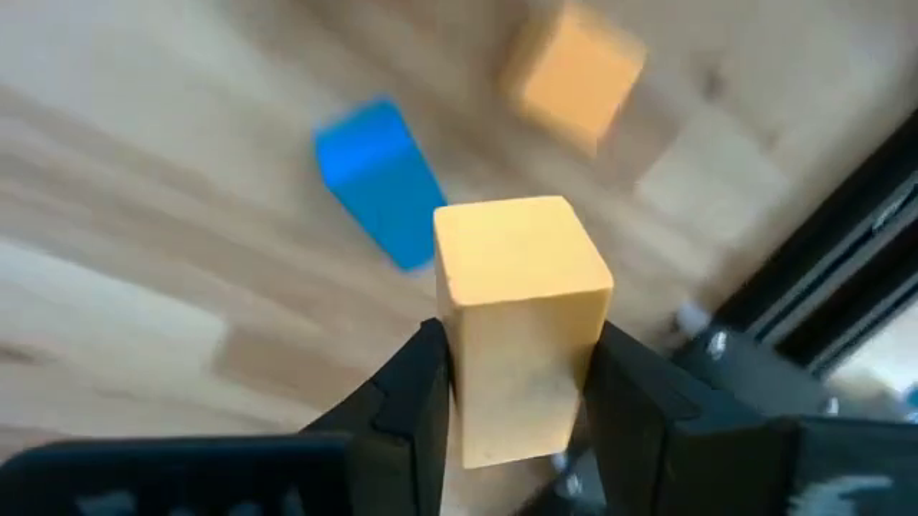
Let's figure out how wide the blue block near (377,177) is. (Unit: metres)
~0.031 m

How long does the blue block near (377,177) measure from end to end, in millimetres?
~63 mm

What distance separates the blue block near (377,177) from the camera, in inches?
~5.9 in

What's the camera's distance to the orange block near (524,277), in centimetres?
~8.2 cm

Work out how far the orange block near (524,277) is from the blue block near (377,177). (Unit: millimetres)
~83 mm

